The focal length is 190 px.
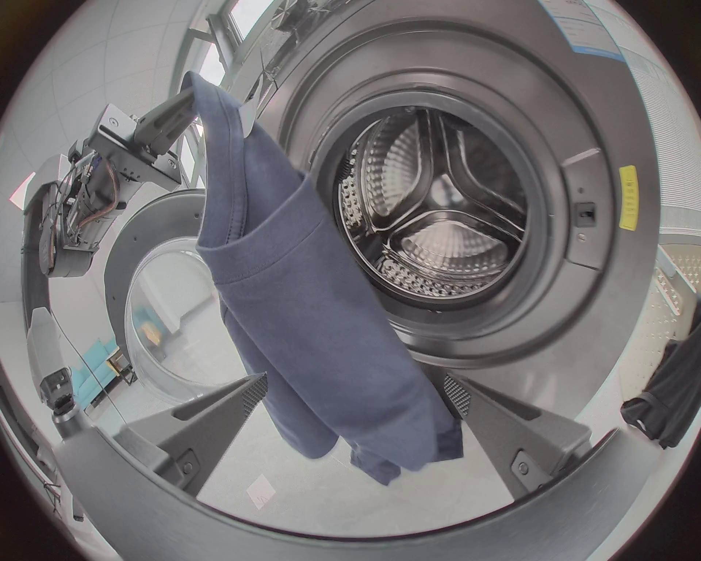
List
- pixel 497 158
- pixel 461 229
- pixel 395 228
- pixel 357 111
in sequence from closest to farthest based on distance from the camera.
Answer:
pixel 357 111
pixel 497 158
pixel 461 229
pixel 395 228

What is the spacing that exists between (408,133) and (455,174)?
0.149 metres

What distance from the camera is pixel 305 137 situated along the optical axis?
217mm

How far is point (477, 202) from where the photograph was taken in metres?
0.367

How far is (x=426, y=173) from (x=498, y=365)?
417 millimetres

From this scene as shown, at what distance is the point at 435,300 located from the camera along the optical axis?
1.052 ft

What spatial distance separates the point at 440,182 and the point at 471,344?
35.6 centimetres

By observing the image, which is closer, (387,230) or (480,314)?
(480,314)

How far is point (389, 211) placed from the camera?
0.527 meters

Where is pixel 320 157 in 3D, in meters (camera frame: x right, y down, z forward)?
(-0.041, -0.159, 0.220)

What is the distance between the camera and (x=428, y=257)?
1.657 ft

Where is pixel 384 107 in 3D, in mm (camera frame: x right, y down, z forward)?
(32, -168, 144)

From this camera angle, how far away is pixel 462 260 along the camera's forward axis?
0.453m

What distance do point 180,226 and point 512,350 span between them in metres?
0.532

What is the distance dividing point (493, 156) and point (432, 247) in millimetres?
274

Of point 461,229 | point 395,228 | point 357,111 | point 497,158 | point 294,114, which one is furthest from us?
point 395,228

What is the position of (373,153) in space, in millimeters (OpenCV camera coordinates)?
(55, -323, 430)

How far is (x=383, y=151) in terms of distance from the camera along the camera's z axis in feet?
1.393

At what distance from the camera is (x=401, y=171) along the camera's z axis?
0.435 m

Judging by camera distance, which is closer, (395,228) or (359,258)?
(359,258)

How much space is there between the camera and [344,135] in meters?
0.191

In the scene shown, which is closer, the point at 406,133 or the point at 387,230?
the point at 406,133

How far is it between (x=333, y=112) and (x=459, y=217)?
37.4 cm
